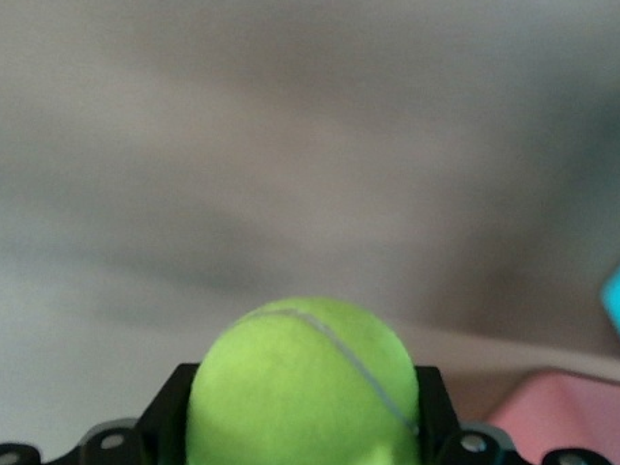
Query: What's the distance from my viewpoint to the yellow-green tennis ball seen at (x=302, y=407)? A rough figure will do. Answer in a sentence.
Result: It's roughly 13 cm from the lens.
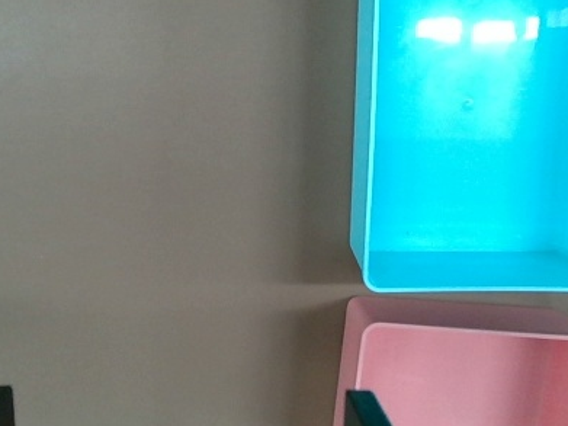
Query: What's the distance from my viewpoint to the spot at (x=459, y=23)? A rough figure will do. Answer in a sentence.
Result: It's roughly 56 cm from the lens.
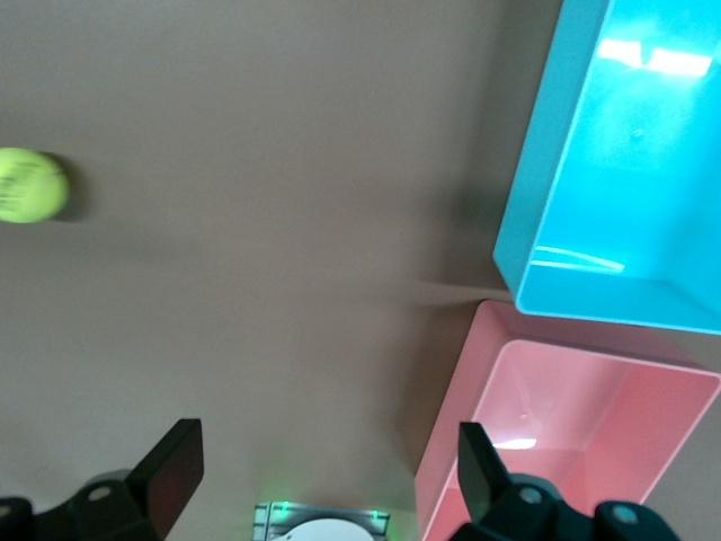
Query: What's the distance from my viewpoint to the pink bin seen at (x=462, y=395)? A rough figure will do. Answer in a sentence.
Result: It's roughly 49 cm from the lens.
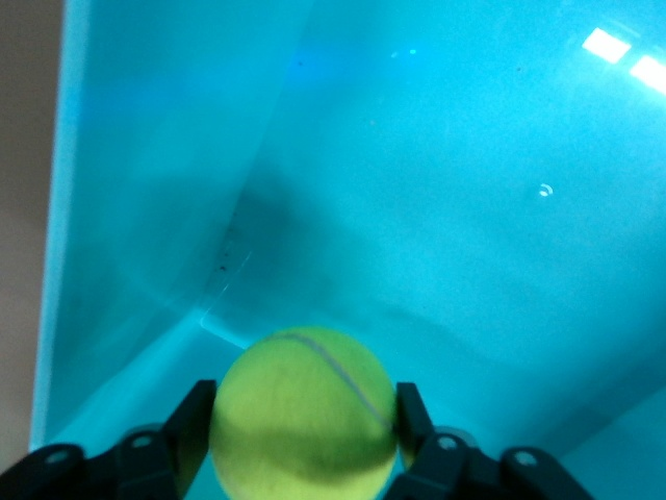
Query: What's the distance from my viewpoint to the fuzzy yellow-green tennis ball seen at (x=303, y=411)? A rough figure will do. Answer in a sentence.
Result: It's roughly 13 cm from the lens.
